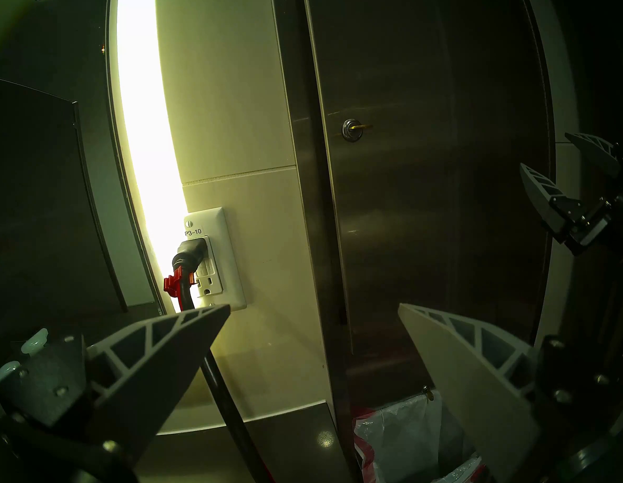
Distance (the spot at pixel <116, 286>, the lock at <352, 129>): 30 cm
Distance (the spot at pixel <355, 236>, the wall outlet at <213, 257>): 17 cm
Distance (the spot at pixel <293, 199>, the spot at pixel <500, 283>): 37 cm
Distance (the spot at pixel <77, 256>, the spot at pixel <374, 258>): 33 cm
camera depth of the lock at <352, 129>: 27 cm
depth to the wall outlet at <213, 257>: 27 cm
